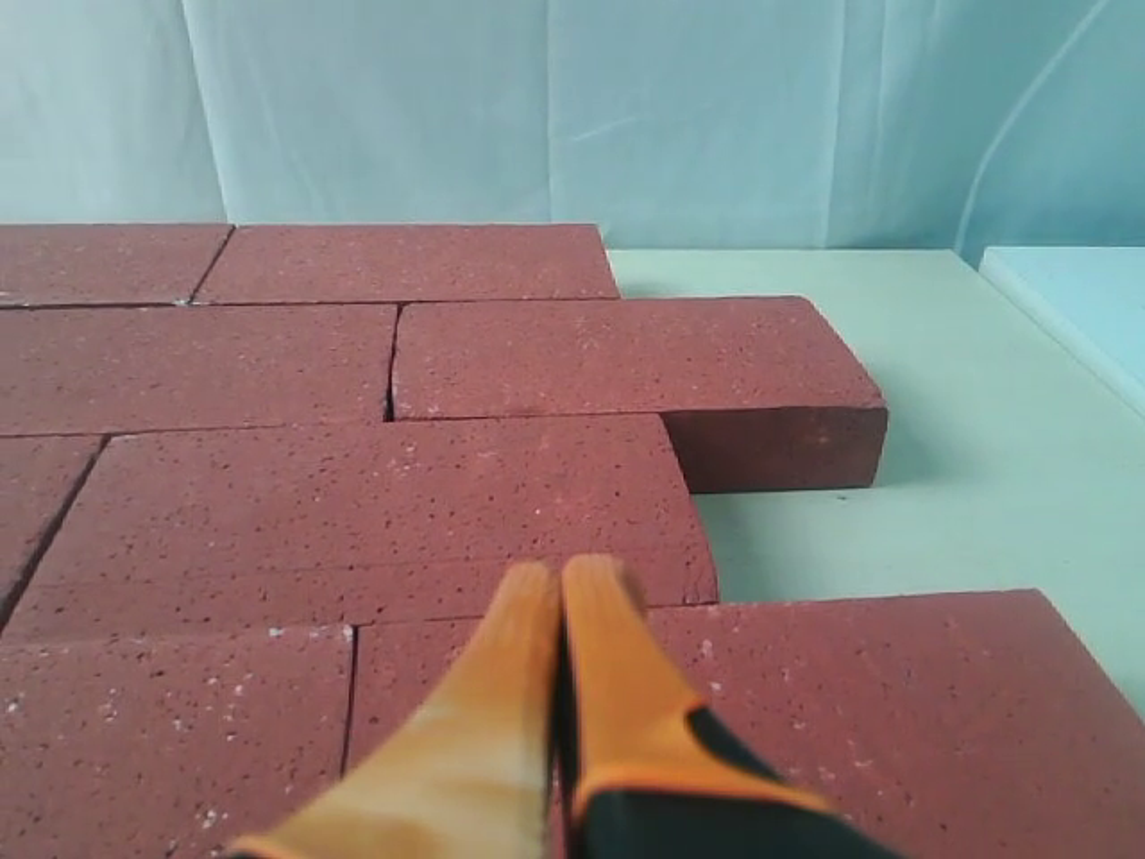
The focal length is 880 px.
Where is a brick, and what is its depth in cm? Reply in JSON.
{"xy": [764, 398], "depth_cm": 41.8}
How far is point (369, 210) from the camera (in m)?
0.69
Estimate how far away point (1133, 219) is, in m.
0.72
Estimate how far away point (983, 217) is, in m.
0.72
